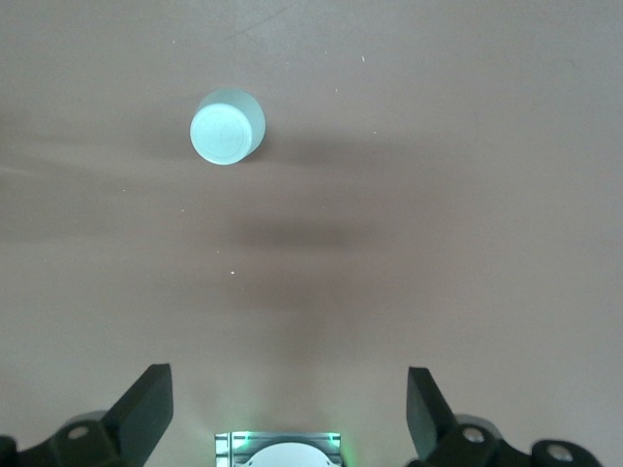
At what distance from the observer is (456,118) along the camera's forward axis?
17.79 inches

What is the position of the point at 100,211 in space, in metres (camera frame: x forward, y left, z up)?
(0.477, 0.250, 0.026)

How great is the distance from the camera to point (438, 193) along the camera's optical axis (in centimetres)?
48.7

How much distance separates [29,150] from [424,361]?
22.61 inches

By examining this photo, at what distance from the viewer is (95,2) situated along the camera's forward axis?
39.3cm

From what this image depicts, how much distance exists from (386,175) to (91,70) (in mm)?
340

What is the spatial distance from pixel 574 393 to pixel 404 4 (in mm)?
632

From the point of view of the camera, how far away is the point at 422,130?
1.496 ft

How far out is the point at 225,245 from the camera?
50.1 cm

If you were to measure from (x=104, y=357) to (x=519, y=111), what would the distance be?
0.623 metres

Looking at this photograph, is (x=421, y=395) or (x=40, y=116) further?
(x=40, y=116)

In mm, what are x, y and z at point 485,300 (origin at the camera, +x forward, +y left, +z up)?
(551, -242, -93)

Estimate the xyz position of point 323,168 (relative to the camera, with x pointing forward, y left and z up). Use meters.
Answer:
(0.469, -0.015, 0.076)

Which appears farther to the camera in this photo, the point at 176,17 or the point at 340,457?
the point at 340,457

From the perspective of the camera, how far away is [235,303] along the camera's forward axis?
1.753 feet

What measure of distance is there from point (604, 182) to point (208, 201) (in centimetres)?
49.3

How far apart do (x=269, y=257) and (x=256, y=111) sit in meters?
0.183

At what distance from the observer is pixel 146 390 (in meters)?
0.130

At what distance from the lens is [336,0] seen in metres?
0.401

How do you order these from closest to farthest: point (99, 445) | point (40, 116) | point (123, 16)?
point (99, 445), point (123, 16), point (40, 116)

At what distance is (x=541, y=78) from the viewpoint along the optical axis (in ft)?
1.439

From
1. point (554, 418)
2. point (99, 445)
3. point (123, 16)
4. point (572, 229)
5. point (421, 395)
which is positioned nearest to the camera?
point (99, 445)

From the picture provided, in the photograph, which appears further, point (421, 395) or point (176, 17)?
point (176, 17)
